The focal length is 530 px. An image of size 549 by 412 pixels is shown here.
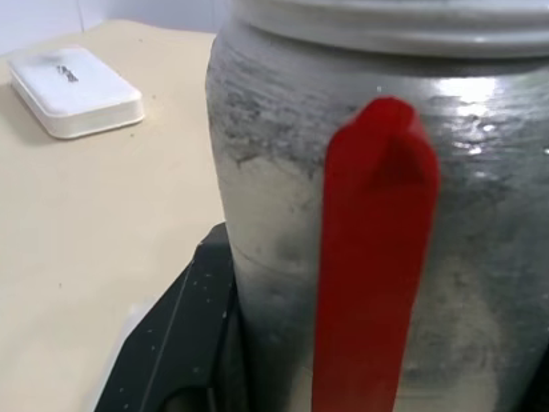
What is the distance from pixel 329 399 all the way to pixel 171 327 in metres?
0.021

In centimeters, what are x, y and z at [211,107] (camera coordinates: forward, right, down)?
(6.2, -0.7, -1.2)

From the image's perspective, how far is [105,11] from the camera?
0.795m

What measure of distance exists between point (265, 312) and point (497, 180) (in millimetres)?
30

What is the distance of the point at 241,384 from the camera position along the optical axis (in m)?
0.070

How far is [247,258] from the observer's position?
6.1cm

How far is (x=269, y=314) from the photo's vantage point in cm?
6.2

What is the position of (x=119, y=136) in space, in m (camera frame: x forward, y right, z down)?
(0.486, -0.137, -0.062)

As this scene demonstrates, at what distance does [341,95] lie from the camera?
5.3cm

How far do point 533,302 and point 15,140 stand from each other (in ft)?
1.647

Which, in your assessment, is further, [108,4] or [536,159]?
[108,4]

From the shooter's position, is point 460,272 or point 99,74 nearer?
point 460,272

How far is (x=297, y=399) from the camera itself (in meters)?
0.065

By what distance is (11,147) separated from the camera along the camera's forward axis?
47.2 cm

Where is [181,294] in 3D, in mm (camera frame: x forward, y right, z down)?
(70, -12, 11)

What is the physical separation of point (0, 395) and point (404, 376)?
0.246 metres

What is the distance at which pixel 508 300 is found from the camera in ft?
0.177

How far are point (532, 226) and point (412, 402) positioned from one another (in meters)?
0.024

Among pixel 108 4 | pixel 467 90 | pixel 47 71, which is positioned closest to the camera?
pixel 467 90

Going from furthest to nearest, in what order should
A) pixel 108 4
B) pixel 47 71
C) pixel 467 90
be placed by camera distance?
1. pixel 108 4
2. pixel 47 71
3. pixel 467 90

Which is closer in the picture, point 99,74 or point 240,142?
point 240,142

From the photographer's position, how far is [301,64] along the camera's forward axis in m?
0.055
